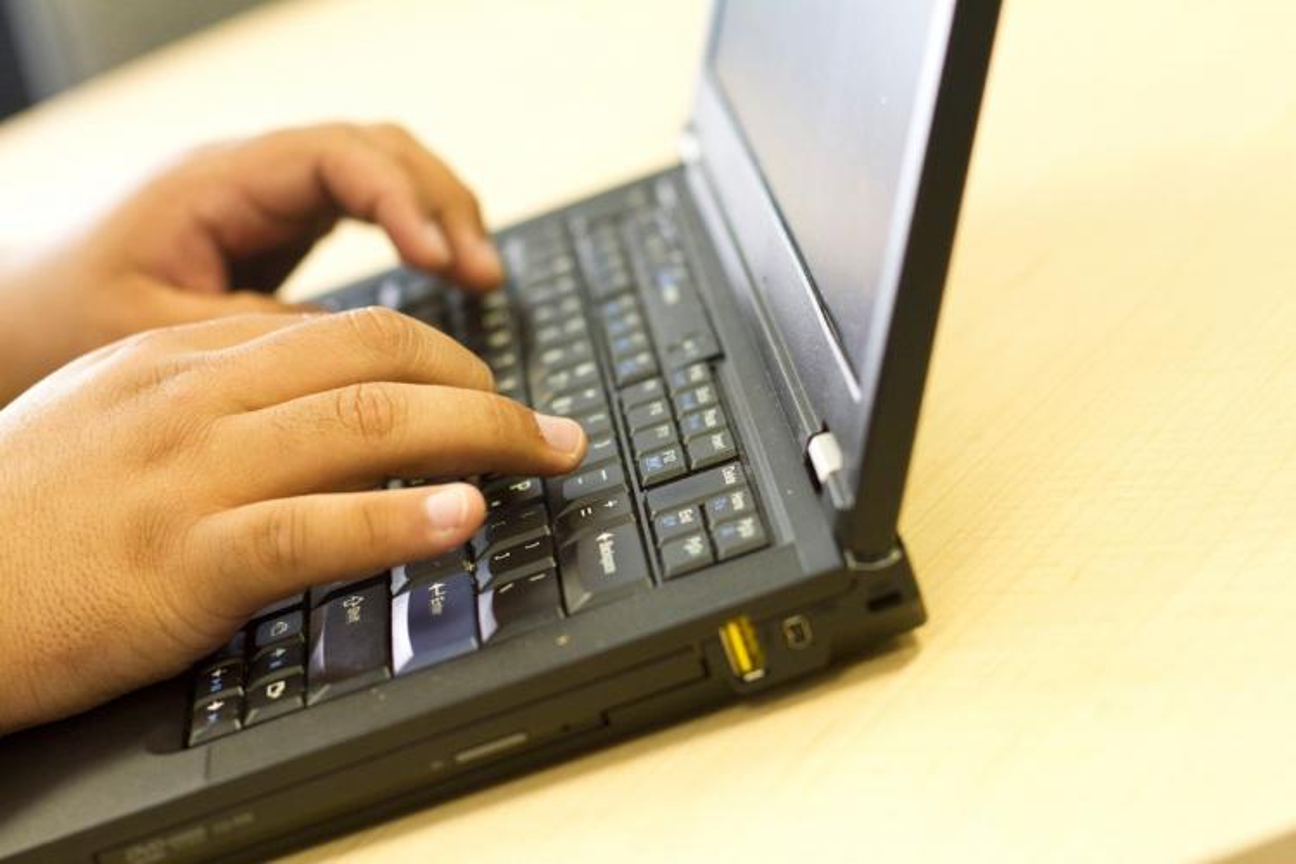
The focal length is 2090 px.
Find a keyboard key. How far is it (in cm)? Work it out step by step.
Pixel: (349, 641)
Edge pixels: (320, 700), (377, 583)
Size in pixels = sqrt((377 - 320)**2 + (700 - 583)**2) = 130 px
Real size ~ 2.8 cm
Depth = focal length * real size / size in pixels = 2090 * 2.8 / 130 = 45.0 cm
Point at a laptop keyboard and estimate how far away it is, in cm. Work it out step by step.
Pixel: (536, 533)
Edge pixels: (209, 740), (697, 294)
Size in pixels = sqrt((697 - 209)**2 + (740 - 294)**2) = 661 px
Real size ~ 14.8 cm
Depth = focal length * real size / size in pixels = 2090 * 14.8 / 661 = 46.8 cm
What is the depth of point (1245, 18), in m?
0.622
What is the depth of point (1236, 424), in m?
0.468
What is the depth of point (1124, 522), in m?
0.451
